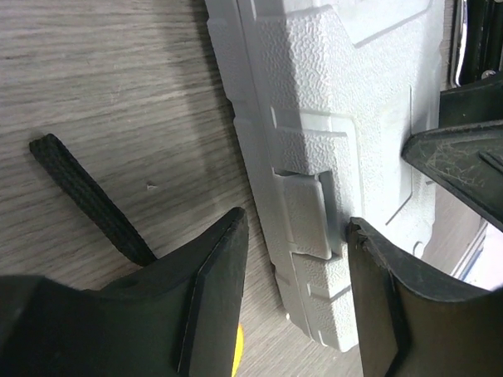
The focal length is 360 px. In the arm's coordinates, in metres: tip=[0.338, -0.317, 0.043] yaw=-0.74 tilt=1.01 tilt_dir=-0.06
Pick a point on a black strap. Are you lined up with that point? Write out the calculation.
Black strap: pixel (56, 159)
Where the gripper would land if lowered straight down: (296, 222)
Offset right in the image ≈ -0.073 m
Offset up in the image ≈ 0.037 m
Image right, in the arm's axes = (cos(yaw), sin(yaw)) = (cos(-0.74), sin(-0.74)) = (0.738, -0.674)
Image up, in the arm's axes = (-sin(yaw), cos(yaw)) = (0.674, 0.738)
Move = offset right · image right + offset up · image up = -0.073 · (0.738, -0.674) + 0.037 · (0.674, 0.738) = (-0.029, 0.077) m
Goal = tip + move = (0.338, -0.317) + (-0.029, 0.077) = (0.309, -0.240) m
Distance to move = √((-0.029)² + 0.077²) = 0.082 m
Lined up (within 0.02 m)? 0.082 ≥ 0.02, so no
